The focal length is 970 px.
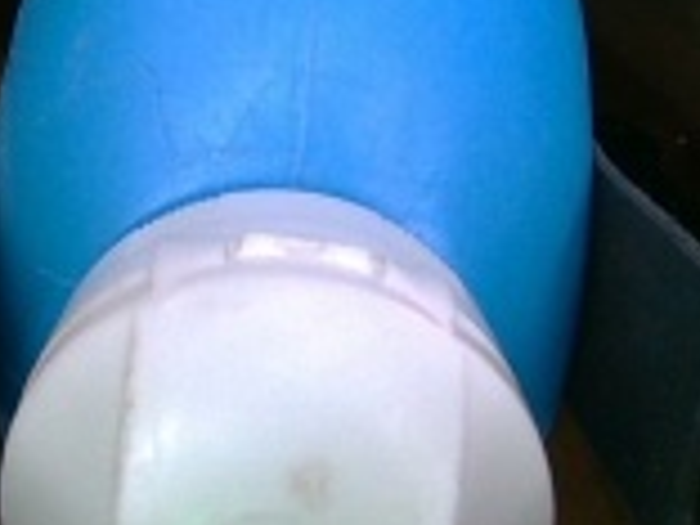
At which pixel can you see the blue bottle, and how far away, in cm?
[307, 24], 8.2 cm

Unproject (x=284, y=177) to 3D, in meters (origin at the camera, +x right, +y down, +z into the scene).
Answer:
(-0.006, -0.007, 0.080)

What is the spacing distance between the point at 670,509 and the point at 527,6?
46 mm

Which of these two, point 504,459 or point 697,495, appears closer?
point 504,459

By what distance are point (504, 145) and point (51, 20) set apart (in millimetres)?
43

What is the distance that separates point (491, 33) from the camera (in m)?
0.090

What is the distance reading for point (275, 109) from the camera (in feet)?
0.266

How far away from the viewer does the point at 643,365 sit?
0.308 ft

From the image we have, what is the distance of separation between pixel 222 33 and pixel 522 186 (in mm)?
30

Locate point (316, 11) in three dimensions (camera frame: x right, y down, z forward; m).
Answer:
(-0.003, -0.022, 0.083)

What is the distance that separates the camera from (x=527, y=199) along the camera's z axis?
0.091 meters

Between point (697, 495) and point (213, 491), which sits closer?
point (213, 491)

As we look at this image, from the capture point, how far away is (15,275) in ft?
0.289

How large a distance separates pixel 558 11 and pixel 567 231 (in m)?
0.021

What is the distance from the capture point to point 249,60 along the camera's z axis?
8.1 centimetres

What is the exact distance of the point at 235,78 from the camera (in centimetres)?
8.1

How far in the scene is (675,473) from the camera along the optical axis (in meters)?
0.090
